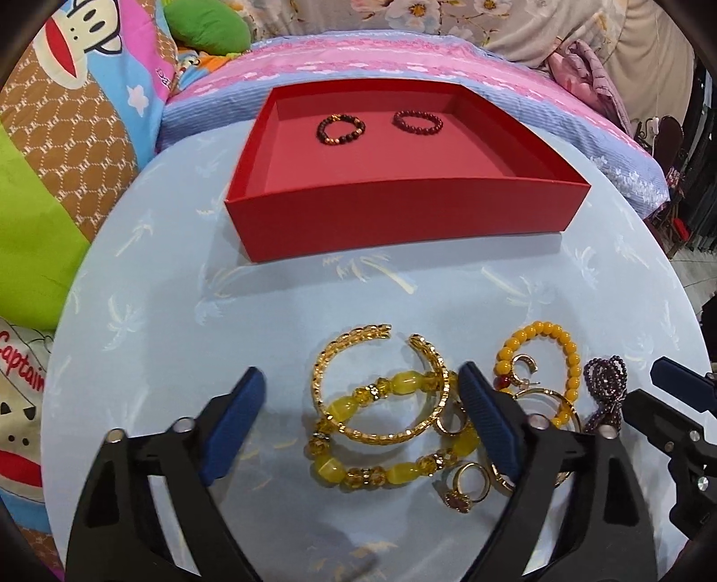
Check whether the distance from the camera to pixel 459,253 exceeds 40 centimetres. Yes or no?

no

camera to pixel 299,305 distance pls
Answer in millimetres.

145 millimetres

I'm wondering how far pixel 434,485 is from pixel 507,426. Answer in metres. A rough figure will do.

0.05 metres

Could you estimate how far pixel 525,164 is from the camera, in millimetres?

204 millimetres

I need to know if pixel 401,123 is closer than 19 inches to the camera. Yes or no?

yes

